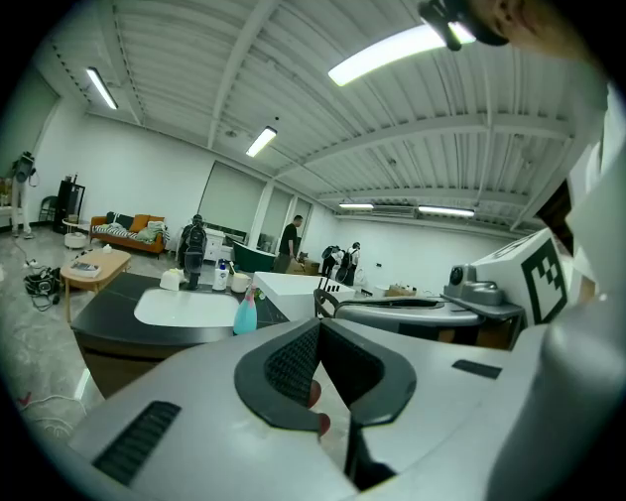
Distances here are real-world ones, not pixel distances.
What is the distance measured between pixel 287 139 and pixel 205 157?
2.193m

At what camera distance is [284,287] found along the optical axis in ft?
5.328

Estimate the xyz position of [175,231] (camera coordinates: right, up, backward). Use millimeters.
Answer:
(-3211, 428, -2756)

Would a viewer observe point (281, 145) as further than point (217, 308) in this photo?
Yes

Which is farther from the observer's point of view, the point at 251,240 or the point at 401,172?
the point at 251,240

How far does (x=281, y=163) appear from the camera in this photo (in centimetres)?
336.7

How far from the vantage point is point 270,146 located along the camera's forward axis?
2.396 meters

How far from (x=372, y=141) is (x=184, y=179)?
12.838 ft

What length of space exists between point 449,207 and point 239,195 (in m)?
5.038

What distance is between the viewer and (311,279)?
7.352 ft

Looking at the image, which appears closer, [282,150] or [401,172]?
[401,172]

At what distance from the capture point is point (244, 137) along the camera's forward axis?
2.363 m

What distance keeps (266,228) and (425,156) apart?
412.4 centimetres

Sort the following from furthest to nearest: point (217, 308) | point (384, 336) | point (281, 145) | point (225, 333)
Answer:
point (281, 145) > point (217, 308) > point (225, 333) > point (384, 336)

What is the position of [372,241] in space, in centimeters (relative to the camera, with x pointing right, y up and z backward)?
(189.6, 28.3, -456.9)

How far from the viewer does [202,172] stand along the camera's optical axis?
2889 millimetres

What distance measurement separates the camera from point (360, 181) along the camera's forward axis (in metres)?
3.253

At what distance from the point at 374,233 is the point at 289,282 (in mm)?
3641

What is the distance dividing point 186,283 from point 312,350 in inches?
32.61

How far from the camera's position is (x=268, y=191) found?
407.0cm

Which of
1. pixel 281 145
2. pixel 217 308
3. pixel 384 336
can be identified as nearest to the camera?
pixel 384 336

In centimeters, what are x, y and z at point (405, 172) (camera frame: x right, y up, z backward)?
(168.2, 143.1, -228.5)

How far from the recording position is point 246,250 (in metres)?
3.327
